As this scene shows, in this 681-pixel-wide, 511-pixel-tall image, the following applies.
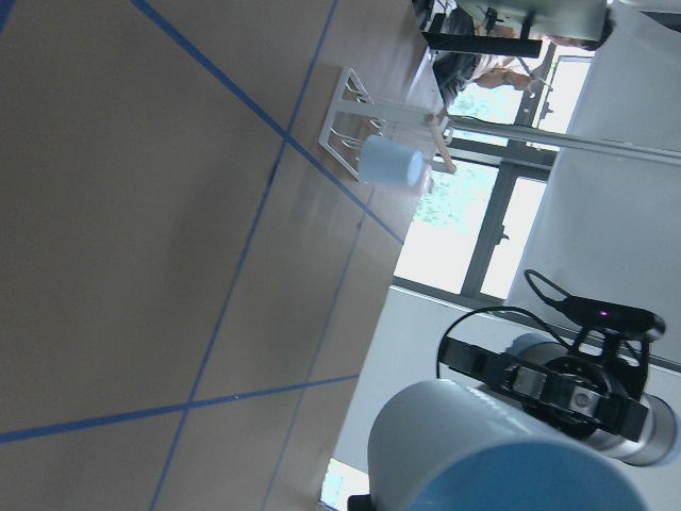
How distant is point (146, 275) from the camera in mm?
525

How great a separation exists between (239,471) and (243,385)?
18.3 centimetres

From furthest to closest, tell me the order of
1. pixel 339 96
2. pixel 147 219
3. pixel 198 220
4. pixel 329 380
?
pixel 329 380 > pixel 339 96 > pixel 198 220 > pixel 147 219

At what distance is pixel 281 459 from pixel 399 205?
67.0cm

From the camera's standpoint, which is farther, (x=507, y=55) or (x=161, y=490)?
(x=507, y=55)

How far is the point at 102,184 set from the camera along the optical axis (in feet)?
1.46

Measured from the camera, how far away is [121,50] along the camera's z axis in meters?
0.43

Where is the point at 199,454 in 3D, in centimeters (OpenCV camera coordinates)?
(-20.6, 28.5, 72.1)

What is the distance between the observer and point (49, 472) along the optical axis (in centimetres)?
47.6

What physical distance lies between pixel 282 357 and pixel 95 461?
1.306ft

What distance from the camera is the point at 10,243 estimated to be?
383mm

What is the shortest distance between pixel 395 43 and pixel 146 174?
25.79 inches

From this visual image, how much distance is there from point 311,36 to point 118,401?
529 mm

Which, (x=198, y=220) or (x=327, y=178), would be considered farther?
(x=327, y=178)

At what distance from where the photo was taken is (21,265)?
39.6 cm

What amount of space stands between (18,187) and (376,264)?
0.93 metres

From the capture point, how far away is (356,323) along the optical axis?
4.047 feet

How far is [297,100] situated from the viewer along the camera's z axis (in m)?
0.70

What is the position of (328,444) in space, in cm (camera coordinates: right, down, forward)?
(-3.3, 48.1, 128.1)

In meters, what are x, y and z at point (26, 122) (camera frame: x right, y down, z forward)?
(-0.236, -0.101, 0.369)

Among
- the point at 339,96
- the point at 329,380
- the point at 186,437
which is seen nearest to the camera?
the point at 186,437

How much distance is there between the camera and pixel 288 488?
3.622 feet

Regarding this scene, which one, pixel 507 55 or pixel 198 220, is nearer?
pixel 198 220
